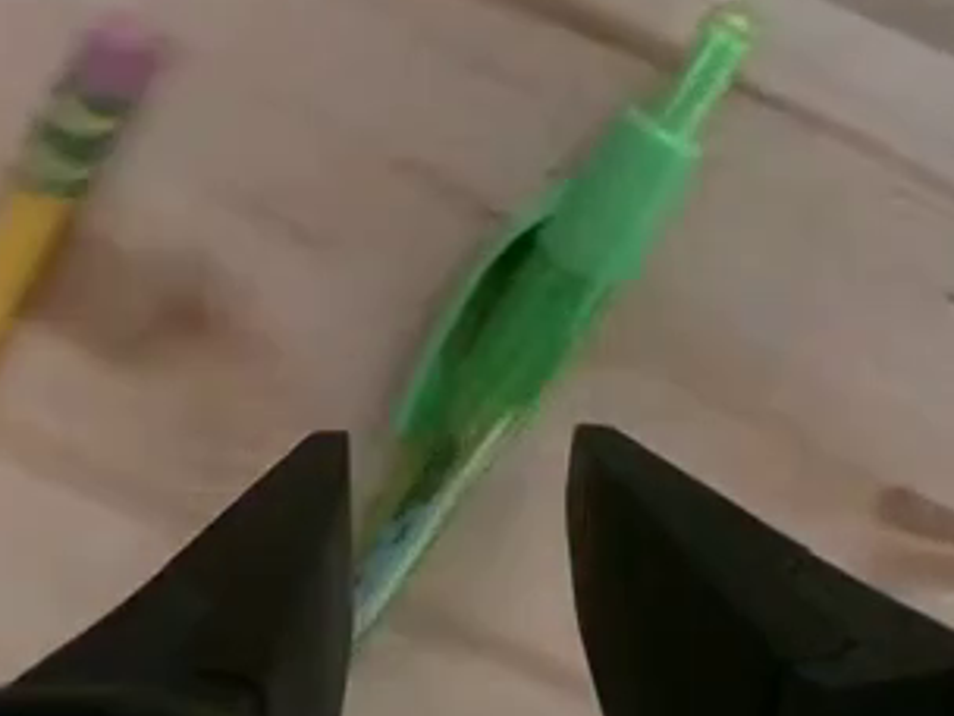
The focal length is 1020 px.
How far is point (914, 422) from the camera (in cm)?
11.3
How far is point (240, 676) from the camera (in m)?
0.058
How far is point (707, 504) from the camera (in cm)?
8.4
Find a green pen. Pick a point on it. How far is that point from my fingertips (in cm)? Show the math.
Where the fingertips would meet: at (457, 465), depth: about 10.9 cm
Green pen: at (544, 293), depth: about 11.1 cm
Ahead = object depth - fingertip depth = 11.1 - 10.9 = 0.2 cm
Right of the fingertips: about 1.0 cm
Down from the fingertips: about -1.8 cm
Straight-line distance = sqrt(ahead^2 + right^2 + down^2) = sqrt(0.2^2 + 1.0^2 + (-1.8)^2) = 2.1 cm
